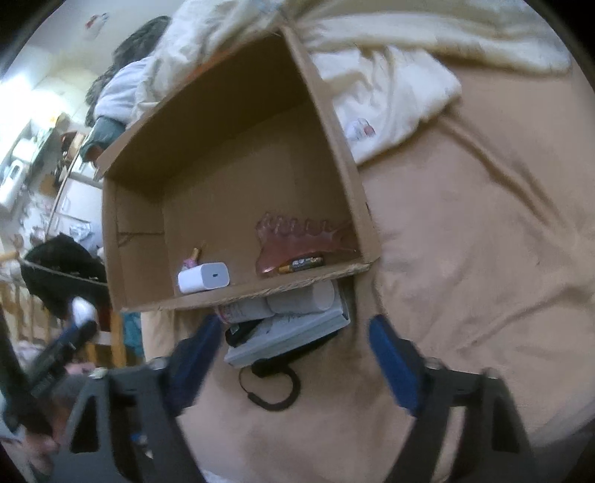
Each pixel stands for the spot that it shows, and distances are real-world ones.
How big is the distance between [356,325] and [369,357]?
0.093 ft

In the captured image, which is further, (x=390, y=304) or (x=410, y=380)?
(x=390, y=304)

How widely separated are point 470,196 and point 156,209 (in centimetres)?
38.5

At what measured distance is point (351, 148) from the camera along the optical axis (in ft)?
0.628

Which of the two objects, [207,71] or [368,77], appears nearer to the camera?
[207,71]

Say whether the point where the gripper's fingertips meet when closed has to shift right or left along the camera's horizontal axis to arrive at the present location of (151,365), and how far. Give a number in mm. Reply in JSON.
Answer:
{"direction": "left", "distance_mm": 54}

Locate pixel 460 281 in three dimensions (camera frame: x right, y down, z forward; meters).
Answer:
(0.123, 0.018, 0.138)

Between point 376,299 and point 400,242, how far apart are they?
0.162ft

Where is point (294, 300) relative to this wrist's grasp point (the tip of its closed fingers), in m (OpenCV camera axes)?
(-0.002, -0.007, 0.028)

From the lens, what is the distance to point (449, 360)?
0.127 m

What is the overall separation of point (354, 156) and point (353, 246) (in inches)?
3.29

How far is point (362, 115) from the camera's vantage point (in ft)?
0.621

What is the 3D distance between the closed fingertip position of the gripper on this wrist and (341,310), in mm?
40

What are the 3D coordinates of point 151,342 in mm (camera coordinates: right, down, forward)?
(-243, 142, 309)

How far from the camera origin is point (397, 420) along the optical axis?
131 millimetres

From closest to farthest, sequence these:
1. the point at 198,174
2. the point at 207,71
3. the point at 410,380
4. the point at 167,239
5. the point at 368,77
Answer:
the point at 410,380 → the point at 207,71 → the point at 368,77 → the point at 198,174 → the point at 167,239

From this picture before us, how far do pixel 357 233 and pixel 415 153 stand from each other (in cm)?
14.3

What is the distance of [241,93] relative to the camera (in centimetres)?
17.2

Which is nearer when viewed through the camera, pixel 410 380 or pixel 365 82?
pixel 410 380

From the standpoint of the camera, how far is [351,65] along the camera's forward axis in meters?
0.182

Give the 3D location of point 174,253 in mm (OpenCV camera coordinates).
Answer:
(-170, -5, 290)

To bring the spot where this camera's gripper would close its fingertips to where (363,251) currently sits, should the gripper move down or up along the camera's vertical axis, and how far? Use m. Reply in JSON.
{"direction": "up", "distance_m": 0.039}

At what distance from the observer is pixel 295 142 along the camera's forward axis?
0.212 m

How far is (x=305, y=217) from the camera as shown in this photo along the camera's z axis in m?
0.208

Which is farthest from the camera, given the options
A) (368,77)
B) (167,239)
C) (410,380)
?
(167,239)

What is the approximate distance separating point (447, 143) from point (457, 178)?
0.040 meters

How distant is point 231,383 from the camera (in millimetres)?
215
